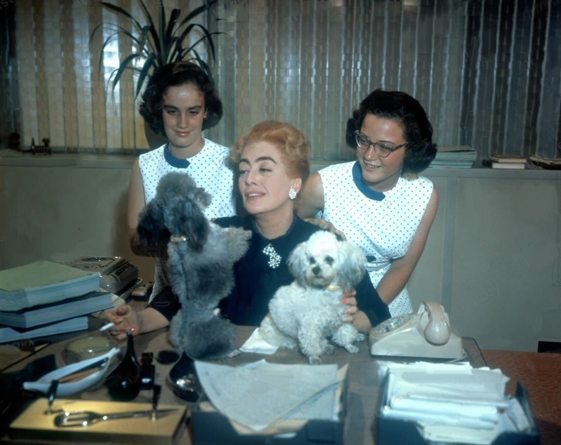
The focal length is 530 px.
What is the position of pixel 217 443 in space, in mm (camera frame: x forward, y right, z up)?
(968, -114, -401)

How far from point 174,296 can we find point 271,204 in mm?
370

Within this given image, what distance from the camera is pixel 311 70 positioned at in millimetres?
1816

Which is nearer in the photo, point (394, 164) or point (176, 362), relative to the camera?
point (176, 362)

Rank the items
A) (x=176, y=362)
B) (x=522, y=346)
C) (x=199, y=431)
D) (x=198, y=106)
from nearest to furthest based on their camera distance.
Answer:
(x=199, y=431), (x=176, y=362), (x=198, y=106), (x=522, y=346)

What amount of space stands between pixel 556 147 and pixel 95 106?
1.71 metres

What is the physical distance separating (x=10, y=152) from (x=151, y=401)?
1164mm

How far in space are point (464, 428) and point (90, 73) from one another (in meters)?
1.58

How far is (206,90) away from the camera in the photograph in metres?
1.48

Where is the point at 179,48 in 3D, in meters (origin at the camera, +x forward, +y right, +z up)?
(1.79, -0.34, 0.58)

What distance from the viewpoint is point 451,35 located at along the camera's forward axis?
1882 millimetres

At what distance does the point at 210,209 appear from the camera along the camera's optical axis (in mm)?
1499

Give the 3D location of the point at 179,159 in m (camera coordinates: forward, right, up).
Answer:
(1.50, -0.28, 0.18)

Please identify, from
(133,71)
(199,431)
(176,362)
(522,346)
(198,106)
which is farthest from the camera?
(522,346)

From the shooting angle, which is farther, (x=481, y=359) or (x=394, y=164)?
(x=394, y=164)

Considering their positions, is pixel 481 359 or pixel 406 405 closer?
pixel 406 405

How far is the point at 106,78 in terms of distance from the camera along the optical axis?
1.83 m

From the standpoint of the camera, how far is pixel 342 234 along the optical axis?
148cm

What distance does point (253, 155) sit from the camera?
132 centimetres

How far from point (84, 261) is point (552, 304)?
210 centimetres

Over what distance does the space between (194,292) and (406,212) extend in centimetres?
89

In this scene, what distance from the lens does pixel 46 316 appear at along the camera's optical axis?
4.72 feet

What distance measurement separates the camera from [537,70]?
1759 millimetres
